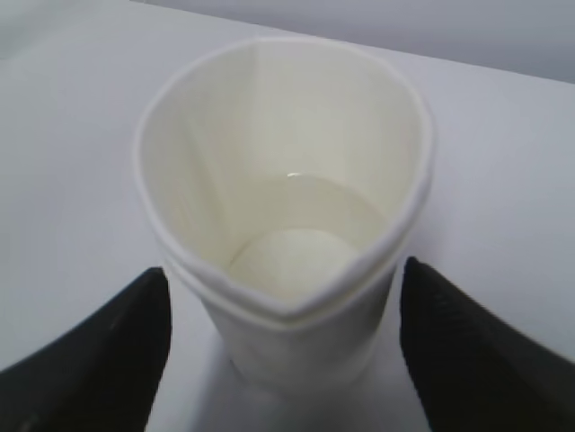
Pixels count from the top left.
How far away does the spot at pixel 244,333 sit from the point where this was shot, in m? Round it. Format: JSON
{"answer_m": 0.10}
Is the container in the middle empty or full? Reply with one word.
Empty
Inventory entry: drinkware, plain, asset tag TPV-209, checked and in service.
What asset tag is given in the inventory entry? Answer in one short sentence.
The asset tag is TPV-209.
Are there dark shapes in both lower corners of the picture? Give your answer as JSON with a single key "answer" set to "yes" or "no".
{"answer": "yes"}
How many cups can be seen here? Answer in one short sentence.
There is one cup.
